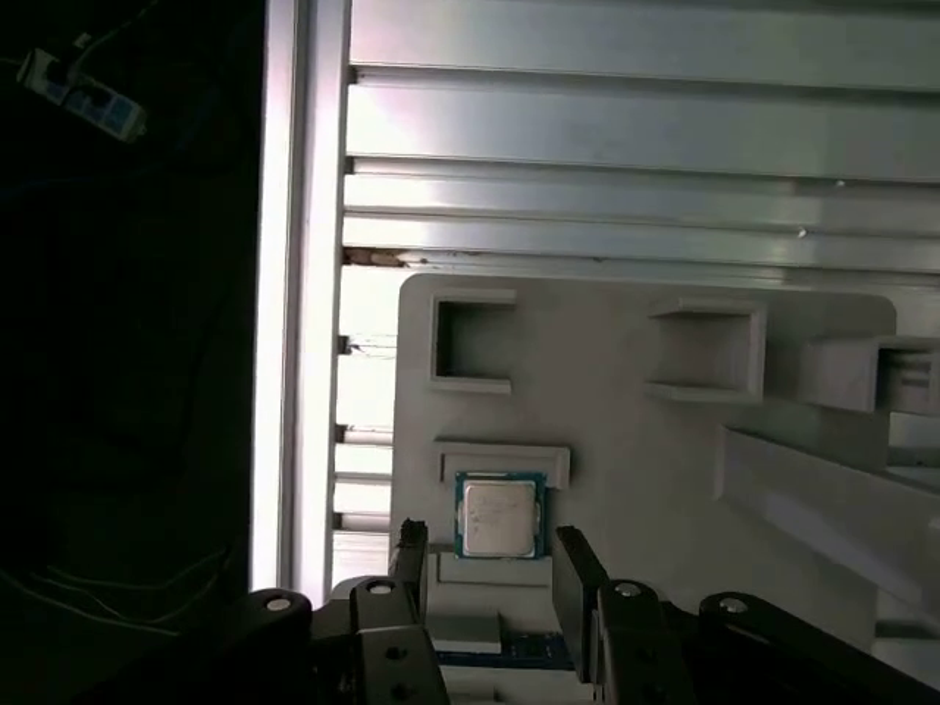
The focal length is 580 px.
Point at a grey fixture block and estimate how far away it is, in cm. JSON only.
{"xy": [710, 338], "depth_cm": 25.0}
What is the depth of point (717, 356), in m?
0.243
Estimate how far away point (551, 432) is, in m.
0.255
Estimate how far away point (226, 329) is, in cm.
111.1
